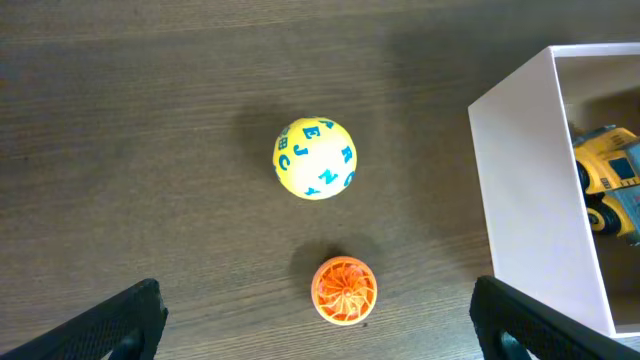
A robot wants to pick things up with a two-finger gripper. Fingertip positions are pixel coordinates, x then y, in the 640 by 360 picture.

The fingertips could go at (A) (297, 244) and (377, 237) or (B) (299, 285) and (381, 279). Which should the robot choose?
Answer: B

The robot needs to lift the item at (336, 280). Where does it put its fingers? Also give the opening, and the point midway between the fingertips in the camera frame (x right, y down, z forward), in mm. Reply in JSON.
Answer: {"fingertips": [[311, 322], [369, 253]], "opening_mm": 74, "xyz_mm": [17, 89, 271]}

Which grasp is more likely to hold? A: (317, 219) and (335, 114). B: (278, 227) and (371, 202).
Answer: A

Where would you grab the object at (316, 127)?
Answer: [[261, 150], [365, 176]]

